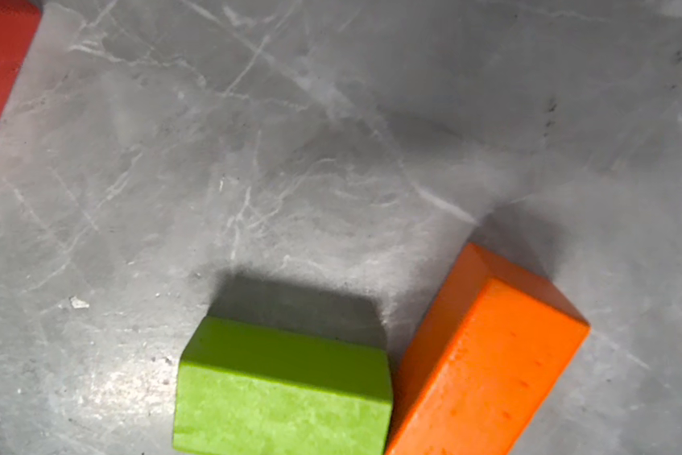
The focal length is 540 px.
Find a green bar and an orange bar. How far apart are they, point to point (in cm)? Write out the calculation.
Green bar: at (283, 405), depth ≈ 15.4 cm
Orange bar: at (483, 372), depth ≈ 14.4 cm
Difference across the image ≈ 5.4 cm
Depth difference = 15.4 - 14.4 = 1.0 cm
Distance = √(difference across the image² + depth difference²) = √(5.4² + 1.0²) = 5.5 cm
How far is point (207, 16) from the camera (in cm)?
15.4
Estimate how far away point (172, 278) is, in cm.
17.8
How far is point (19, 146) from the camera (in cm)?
17.1
